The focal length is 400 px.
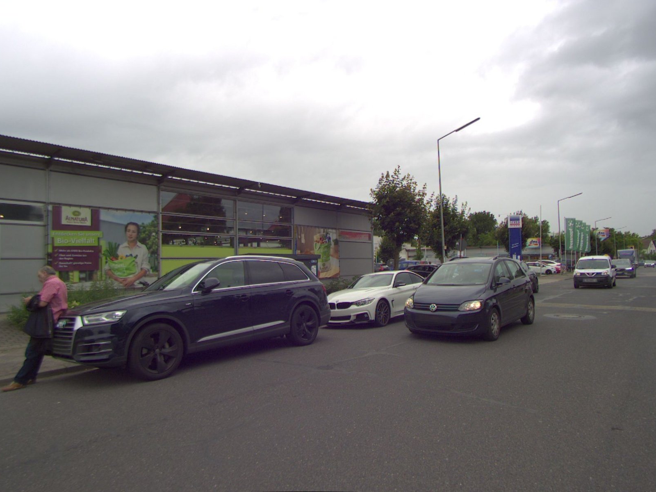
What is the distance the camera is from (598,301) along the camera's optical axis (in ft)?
46.6

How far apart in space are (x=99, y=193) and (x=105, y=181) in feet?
1.69

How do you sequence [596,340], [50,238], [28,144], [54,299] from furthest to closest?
[50,238] → [28,144] → [596,340] → [54,299]

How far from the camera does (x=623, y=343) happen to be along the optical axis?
7.27 m

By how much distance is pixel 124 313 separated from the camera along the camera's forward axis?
540 centimetres

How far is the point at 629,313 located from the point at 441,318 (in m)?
6.66

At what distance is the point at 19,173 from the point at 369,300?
1116 cm

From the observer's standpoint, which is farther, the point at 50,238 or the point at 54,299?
the point at 50,238

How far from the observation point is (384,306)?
10459 mm

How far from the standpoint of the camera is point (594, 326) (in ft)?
29.5

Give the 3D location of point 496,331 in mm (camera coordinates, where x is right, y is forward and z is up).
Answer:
(3266, 7988, -1589)

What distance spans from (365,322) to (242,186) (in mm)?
9888

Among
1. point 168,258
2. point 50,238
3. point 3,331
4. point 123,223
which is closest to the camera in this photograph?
point 3,331

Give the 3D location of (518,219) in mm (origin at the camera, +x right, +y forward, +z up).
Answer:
(18880, 41049, 2498)

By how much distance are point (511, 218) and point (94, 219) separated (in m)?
38.2

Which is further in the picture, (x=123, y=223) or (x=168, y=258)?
(x=168, y=258)

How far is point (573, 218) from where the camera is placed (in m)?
56.4

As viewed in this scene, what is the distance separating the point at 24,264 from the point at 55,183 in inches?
104

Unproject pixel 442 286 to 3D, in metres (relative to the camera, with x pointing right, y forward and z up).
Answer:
(2.30, 8.24, -0.79)

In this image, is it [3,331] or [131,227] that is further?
[131,227]

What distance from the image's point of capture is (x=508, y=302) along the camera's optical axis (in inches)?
349

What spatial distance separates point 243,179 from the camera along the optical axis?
16972mm

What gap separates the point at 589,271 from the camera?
23170 mm
